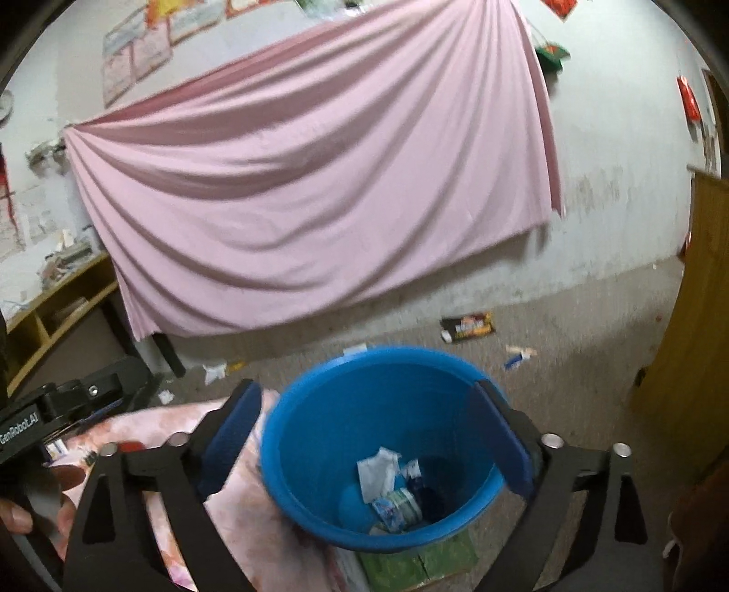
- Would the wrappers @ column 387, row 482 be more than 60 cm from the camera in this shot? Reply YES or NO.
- NO
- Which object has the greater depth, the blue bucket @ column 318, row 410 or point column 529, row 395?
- Point column 529, row 395
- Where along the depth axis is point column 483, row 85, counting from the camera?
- Approx. 65.6 cm
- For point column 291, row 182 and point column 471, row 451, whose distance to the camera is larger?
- Point column 291, row 182
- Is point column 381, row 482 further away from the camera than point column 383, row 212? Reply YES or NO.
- NO
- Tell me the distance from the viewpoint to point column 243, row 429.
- Approx. 8.8 cm
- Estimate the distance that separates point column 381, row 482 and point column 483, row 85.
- Approx. 112.4 cm
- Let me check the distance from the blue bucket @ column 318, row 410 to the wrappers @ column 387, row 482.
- Approx. 20.3 cm
